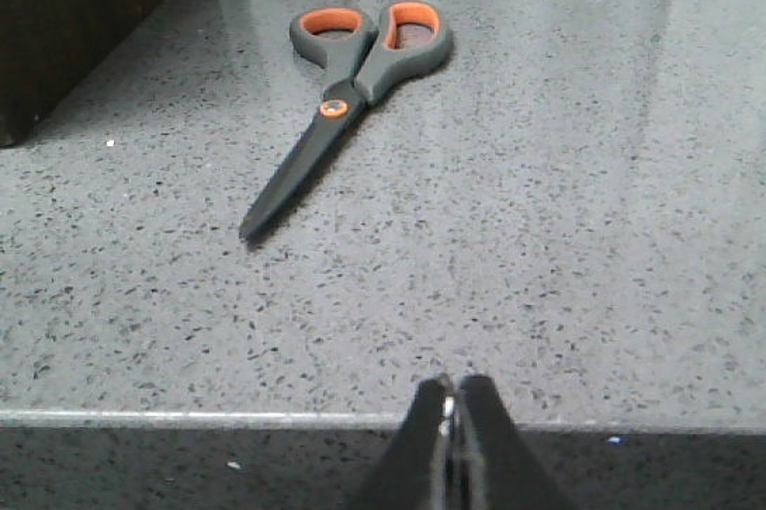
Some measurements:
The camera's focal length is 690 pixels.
fingertips to the scissors seen at [349, 99] along approach axis: 0.184 meters
required lateral move for the scissors seen at [349, 99]: left
the scissors seen at [349, 99] height off gripper centerline, wrist view: 0.026 meters up
